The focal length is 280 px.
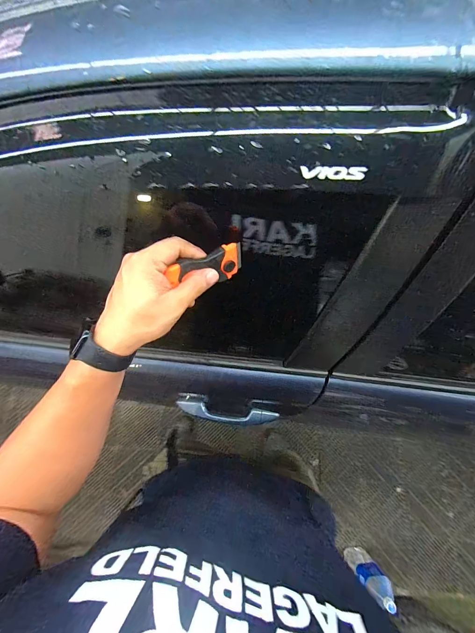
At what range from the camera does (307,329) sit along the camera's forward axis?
2.183 feet

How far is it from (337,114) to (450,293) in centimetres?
24.5

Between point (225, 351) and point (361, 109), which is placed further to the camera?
point (225, 351)

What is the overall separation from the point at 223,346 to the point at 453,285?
46.8cm

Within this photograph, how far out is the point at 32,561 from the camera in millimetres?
263

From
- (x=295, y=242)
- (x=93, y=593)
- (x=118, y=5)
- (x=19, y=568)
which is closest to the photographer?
(x=93, y=593)

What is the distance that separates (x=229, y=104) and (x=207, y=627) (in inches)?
16.05

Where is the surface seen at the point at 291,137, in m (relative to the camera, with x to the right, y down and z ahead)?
(0.047, -0.157, 0.242)

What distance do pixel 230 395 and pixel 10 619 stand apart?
0.499 meters

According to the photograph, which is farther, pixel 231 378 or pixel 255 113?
pixel 231 378

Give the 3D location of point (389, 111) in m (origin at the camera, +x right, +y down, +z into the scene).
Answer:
(0.125, -0.169, 0.227)

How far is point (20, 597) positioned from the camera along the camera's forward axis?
9.67 inches

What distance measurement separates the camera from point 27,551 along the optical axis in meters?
0.264

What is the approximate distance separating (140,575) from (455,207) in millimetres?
428

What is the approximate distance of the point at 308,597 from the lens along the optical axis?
248 millimetres

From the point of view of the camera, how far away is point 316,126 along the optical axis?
23.8 centimetres

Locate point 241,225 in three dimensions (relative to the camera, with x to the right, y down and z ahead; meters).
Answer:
(0.009, -0.207, 0.626)

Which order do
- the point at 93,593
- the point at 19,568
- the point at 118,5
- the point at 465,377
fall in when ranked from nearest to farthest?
1. the point at 93,593
2. the point at 118,5
3. the point at 19,568
4. the point at 465,377

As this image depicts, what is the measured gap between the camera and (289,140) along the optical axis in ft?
0.796

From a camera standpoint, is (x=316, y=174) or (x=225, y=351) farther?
(x=225, y=351)

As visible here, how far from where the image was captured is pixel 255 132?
0.798 ft

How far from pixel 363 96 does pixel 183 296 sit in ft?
0.767

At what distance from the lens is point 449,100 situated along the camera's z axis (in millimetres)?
221
